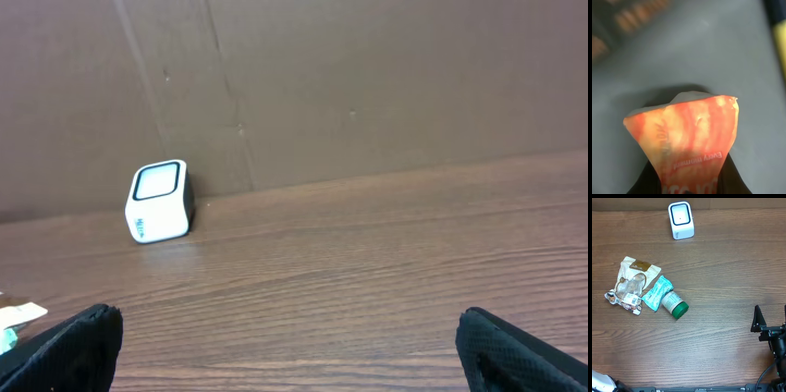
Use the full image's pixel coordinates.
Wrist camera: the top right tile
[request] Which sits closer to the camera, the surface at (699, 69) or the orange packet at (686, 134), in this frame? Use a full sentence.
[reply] Of the surface at (699, 69) and the orange packet at (686, 134), the camera is closer to the orange packet at (686, 134).
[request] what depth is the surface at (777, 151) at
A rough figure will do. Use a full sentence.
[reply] From where the picture was taken, the surface at (777, 151) is about 111 millimeters away.
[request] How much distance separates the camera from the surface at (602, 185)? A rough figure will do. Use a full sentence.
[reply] In camera coordinates, the surface at (602, 185) has a depth of 95 millimeters.
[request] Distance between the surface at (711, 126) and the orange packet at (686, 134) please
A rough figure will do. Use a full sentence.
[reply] Between the surface at (711, 126) and the orange packet at (686, 134), the distance is 10 millimeters.
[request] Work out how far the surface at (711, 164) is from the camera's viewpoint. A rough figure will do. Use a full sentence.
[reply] The image puts the surface at (711, 164) at a depth of 68 millimeters.
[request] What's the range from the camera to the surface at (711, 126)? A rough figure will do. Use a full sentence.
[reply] The surface at (711, 126) lies at roughly 70 millimeters from the camera.
